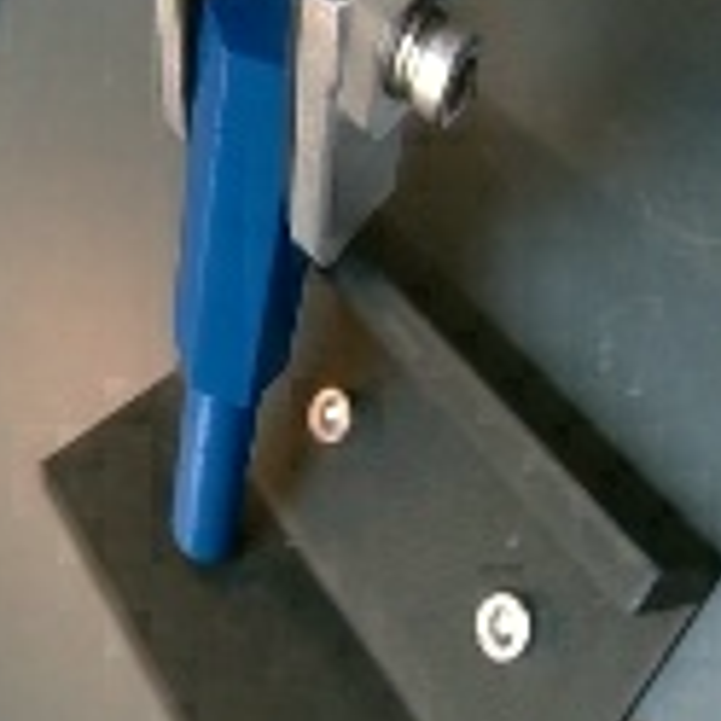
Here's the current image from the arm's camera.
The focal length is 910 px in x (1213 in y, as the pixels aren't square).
Quick one: depth of pixel (561, 322), in centimetres? Leave out the unit. 19.1
depth from camera for the fixture @ (433, 694)
Answer in centimetres. Leave out the unit. 19.1
What's the camera's distance to pixel (479, 66), in centimetres? Leave out the unit. 20.5
